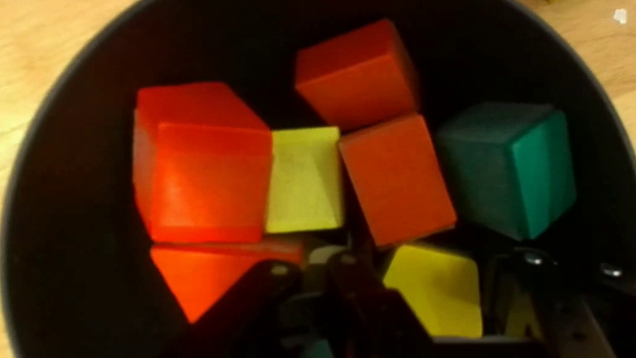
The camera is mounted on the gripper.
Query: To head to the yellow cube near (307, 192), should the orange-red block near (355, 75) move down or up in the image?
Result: down
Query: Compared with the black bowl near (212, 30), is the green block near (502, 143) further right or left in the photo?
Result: right
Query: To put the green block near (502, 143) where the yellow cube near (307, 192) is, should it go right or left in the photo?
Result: left
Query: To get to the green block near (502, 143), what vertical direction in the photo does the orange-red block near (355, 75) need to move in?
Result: down
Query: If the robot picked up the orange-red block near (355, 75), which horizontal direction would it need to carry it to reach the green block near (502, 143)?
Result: right
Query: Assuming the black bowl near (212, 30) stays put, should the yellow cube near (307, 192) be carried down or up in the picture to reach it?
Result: up
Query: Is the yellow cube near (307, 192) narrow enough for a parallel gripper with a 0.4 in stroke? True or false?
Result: false
